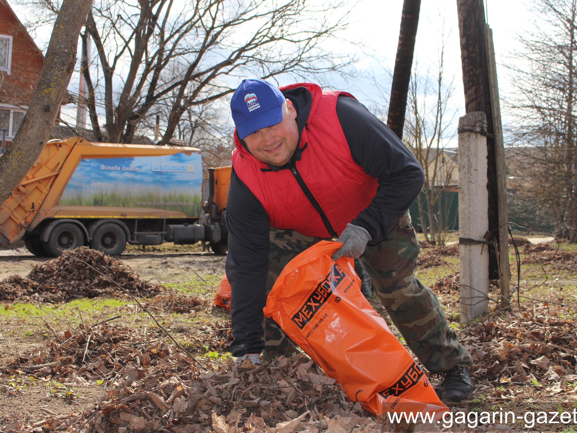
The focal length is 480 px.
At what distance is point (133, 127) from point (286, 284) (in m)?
17.5

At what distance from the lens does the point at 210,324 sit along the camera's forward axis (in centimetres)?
530

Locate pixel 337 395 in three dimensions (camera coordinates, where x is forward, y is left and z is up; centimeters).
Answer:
(245, -25, -91)

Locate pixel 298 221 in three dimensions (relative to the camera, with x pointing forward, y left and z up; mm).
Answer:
(3013, -62, -28)

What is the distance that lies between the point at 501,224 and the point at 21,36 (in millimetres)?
25618

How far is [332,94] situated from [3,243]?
40.6 ft

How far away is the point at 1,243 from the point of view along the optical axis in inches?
497

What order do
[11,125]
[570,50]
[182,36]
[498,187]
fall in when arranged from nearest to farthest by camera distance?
1. [498,187]
2. [570,50]
3. [182,36]
4. [11,125]

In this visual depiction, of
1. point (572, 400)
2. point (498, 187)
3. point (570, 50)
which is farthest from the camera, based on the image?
point (570, 50)

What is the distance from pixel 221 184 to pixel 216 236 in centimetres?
163

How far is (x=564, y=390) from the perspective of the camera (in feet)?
9.87

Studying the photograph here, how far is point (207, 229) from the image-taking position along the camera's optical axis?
1534cm

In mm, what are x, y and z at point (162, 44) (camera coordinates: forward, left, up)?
(18066, 4663, 6407)

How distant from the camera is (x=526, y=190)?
16077mm

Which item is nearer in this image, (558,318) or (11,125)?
(558,318)

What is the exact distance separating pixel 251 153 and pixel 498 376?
2341mm

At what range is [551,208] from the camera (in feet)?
51.9

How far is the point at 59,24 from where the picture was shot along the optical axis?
3.35 m

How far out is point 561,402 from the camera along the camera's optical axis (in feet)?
9.27

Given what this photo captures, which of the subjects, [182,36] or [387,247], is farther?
[182,36]

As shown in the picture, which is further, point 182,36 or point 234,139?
point 182,36

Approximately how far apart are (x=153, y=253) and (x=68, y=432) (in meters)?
13.9

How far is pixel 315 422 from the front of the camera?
2.08 meters
